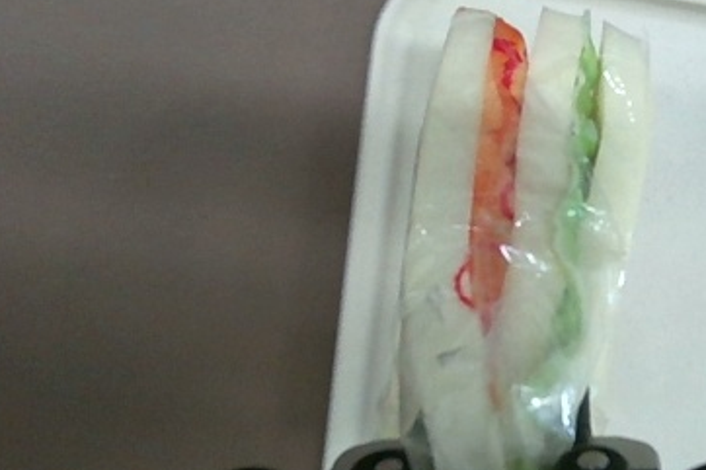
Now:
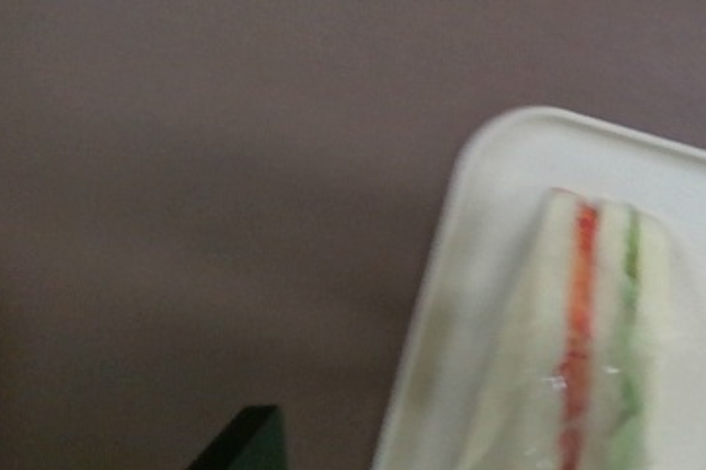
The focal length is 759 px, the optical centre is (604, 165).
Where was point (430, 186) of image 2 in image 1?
[345, 64]
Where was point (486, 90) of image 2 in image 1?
out of view
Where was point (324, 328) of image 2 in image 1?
[252, 238]
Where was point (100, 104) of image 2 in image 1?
out of view
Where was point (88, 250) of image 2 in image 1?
out of view
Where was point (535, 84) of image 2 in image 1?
out of view
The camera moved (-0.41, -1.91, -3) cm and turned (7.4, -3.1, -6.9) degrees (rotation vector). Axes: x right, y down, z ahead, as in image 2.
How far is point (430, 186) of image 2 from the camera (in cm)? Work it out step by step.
In image 1: (345, 64)
Lens distortion: small
Without the rotation = (345, 64) rotated by (-7.4, 3.1, 6.9) degrees = (400, 136)
Parallax in y = 136 - 186 = -50 px
Pixels from centre = 136 - 165 = -29 px
Depth = (focal length * move down - pixels from centre * move ahead) / parallax = (759 * (-1.91) - (-29) * (-3)) / (-50) = (-1449.69 - 87) / (-50) = -1536.69 / (-50) = 30.7 cm
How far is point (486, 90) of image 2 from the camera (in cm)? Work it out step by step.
In image 1: out of view, so can't triangulate
Depth ~ 30.8 cm
